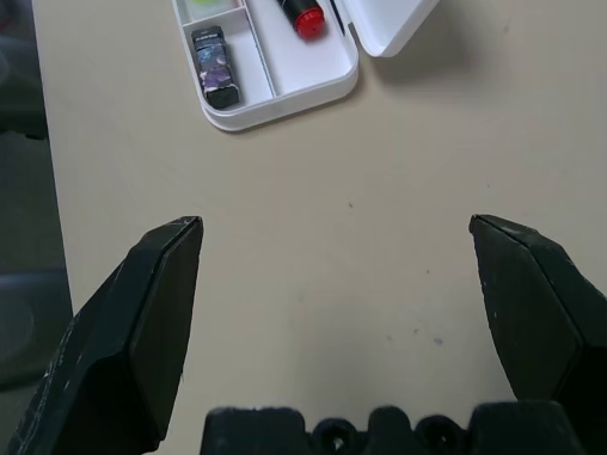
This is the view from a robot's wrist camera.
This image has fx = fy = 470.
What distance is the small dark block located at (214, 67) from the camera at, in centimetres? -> 24 centimetres
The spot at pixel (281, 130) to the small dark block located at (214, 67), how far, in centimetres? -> 5 centimetres
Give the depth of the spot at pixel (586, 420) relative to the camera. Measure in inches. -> 3 inches
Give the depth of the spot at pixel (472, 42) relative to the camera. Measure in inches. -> 10 inches
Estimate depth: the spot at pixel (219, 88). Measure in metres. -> 0.24 metres
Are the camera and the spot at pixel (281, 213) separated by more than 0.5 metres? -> no
